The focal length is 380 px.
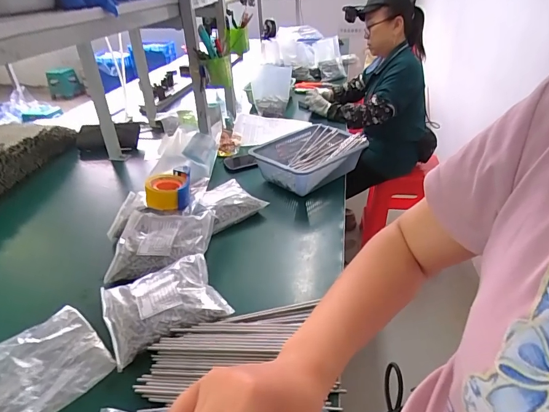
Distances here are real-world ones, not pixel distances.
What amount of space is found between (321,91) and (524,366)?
1404mm

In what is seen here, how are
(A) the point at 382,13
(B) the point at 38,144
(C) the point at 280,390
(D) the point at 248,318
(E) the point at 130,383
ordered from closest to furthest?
(C) the point at 280,390
(E) the point at 130,383
(D) the point at 248,318
(B) the point at 38,144
(A) the point at 382,13

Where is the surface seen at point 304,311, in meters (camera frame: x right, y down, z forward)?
(0.054, 0.186, 0.665)

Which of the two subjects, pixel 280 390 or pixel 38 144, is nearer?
pixel 280 390

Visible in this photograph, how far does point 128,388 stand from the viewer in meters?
0.576

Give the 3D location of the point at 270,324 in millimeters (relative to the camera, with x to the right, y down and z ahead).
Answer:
(-6, 200, 641)

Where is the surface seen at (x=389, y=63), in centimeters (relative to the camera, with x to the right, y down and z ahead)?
(41.3, -51.0, 132.0)

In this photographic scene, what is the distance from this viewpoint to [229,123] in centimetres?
134.8

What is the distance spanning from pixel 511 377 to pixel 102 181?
44.75 inches

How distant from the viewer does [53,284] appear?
833 mm

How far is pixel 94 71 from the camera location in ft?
3.399

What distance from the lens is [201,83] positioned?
0.987 meters

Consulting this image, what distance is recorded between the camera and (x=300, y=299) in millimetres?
723

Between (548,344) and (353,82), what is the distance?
1466 millimetres

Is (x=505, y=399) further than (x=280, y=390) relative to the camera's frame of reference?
No

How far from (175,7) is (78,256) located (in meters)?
0.605

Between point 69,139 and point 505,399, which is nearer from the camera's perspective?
point 505,399

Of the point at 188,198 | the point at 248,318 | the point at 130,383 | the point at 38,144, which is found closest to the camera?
the point at 130,383

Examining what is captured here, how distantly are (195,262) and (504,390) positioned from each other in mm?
645

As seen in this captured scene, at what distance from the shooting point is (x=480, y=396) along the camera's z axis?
21.6 centimetres

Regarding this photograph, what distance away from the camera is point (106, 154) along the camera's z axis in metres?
1.224

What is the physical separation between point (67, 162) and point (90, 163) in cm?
7.0

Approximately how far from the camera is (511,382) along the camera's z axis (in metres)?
0.195
